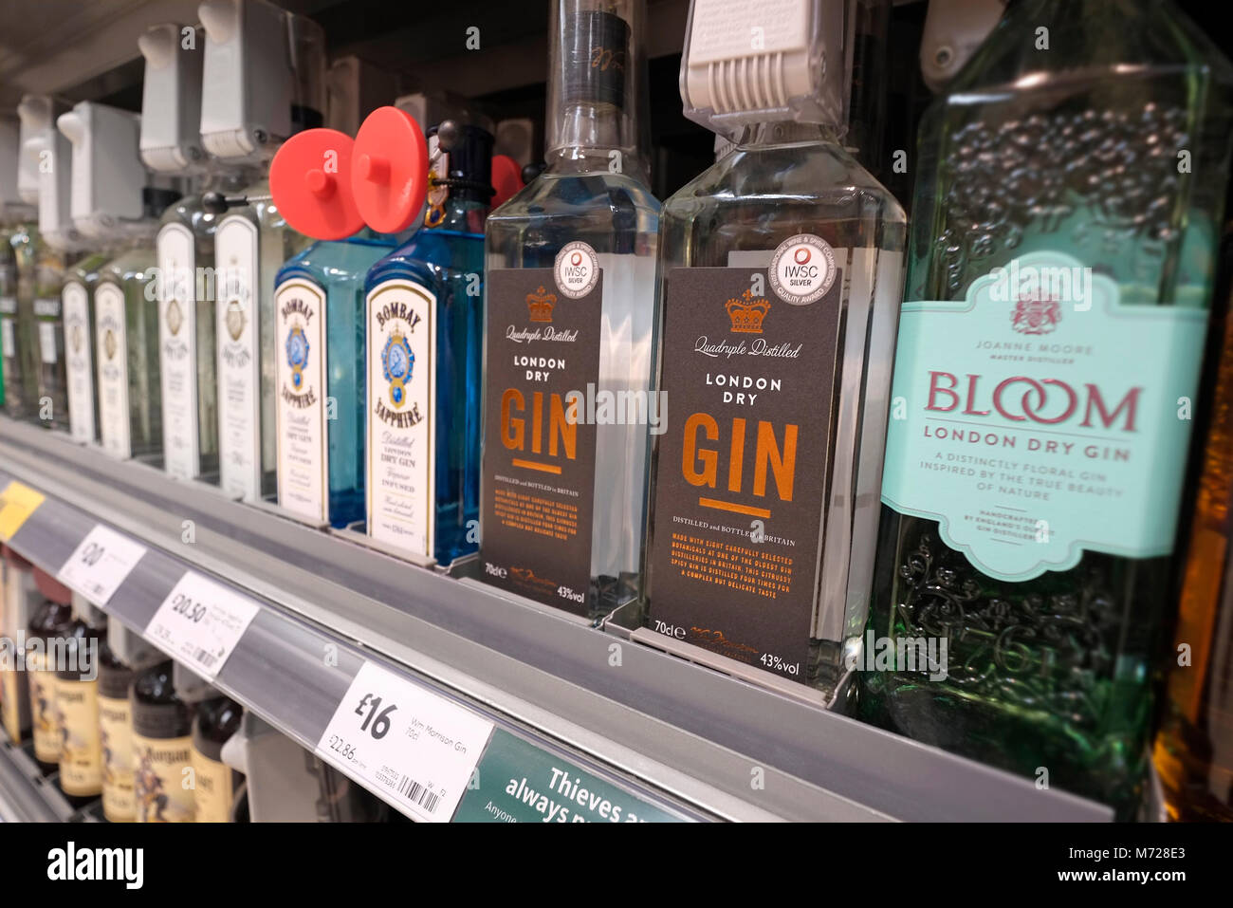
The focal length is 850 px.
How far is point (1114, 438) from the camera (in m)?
0.301
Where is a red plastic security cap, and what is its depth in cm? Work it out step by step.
Location: (390, 171)
Edges: (390, 107), (390, 232)
Size in the image = 232 − 107 = 125 px
Real size ≈ 7.0 cm
Depth = focal length × real size / size in the image = 850 × 7.0 / 125 = 47.6 cm
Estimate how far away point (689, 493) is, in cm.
39.3
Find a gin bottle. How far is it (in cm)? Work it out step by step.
Location: (428, 352)
Edges: (417, 551), (443, 122)
Size in the image = √((443 − 417)² + (551 − 122)²) = 430 px
Real size ≈ 24.8 cm
Depth = focal length × real size / size in the image = 850 × 24.8 / 430 = 49.0 cm
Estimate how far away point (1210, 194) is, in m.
0.295
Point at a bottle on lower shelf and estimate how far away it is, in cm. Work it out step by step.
Location: (160, 748)
Edges: (156, 665), (165, 822)
Size in the image = √((165 − 156)² + (822 − 665)²) = 157 px
Real size ≈ 12.7 cm
Depth = focal length × real size / size in the image = 850 × 12.7 / 157 = 68.8 cm
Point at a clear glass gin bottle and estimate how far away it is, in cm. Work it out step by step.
Location: (190, 329)
Edges: (185, 477), (210, 174)
Size in the image = √((210 − 185)² + (477 − 174)²) = 304 px
Real size ≈ 22.7 cm
Depth = focal length × real size / size in the image = 850 × 22.7 / 304 = 63.5 cm
